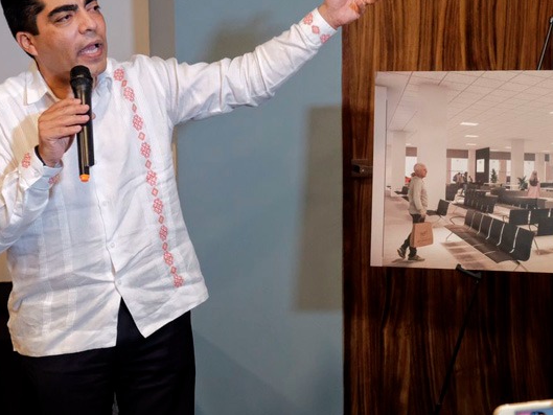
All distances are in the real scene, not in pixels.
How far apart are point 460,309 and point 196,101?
57.3 inches

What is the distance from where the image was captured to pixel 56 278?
1751 millimetres

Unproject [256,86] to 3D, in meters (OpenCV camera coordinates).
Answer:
(-0.05, -0.31, 1.93)

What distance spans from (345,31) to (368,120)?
329mm

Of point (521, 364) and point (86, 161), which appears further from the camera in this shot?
point (521, 364)

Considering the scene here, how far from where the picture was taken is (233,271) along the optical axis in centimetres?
286

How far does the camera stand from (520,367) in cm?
294

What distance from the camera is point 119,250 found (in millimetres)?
1761

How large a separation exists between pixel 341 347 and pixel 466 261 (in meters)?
0.82

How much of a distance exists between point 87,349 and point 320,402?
128 cm

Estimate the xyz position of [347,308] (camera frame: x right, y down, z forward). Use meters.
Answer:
(0.26, 0.37, 2.84)

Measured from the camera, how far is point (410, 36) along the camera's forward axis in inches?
108

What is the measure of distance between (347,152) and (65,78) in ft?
4.01

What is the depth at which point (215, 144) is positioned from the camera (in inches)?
110

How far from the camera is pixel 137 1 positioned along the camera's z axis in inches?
127

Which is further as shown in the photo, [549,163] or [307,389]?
[307,389]

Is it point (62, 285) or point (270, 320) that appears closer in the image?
point (62, 285)

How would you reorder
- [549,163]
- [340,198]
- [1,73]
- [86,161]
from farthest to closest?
1. [1,73]
2. [340,198]
3. [549,163]
4. [86,161]

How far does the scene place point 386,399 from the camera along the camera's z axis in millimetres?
2903

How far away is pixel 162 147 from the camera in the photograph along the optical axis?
6.09ft

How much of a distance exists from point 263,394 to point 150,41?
4.89 feet

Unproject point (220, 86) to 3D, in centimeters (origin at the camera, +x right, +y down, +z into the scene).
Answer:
(-14, -31, 193)

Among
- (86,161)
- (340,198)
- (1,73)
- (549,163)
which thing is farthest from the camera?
(1,73)
